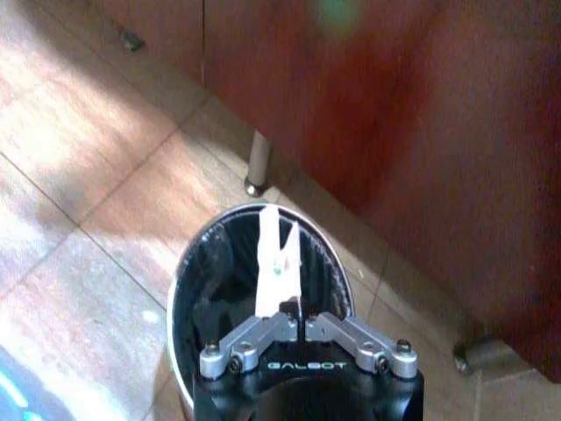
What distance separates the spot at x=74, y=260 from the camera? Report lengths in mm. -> 580 millimetres
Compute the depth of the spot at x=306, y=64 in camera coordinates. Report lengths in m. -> 0.444 metres
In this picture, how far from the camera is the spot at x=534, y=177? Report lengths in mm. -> 355 millimetres
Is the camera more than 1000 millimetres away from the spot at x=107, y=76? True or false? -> false
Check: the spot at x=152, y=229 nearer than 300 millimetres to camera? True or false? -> false
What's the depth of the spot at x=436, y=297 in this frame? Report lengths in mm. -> 739 millimetres
